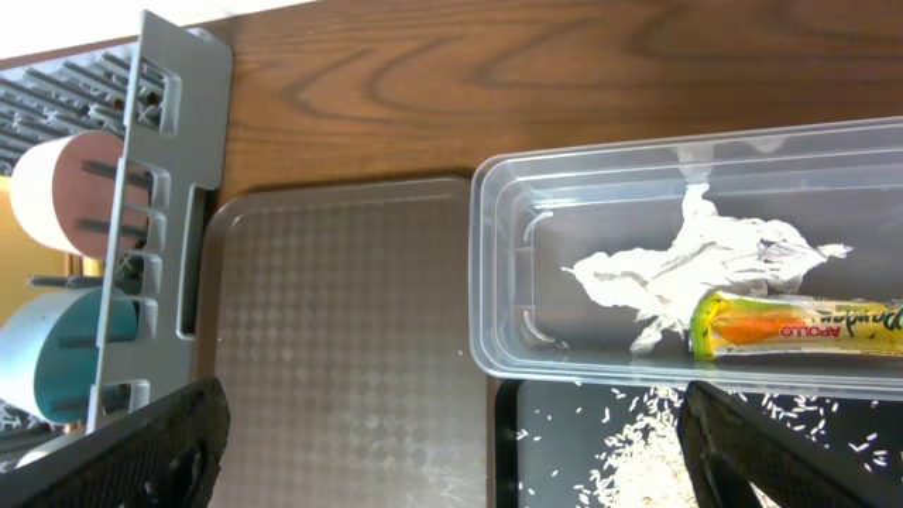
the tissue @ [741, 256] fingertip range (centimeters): 28.0
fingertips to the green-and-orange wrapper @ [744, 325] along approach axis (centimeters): 17.1
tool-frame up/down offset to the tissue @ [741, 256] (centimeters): 5.4 down
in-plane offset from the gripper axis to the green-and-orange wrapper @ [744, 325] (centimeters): 18.6 to the right, 9.0 down
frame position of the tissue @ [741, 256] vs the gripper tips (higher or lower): higher
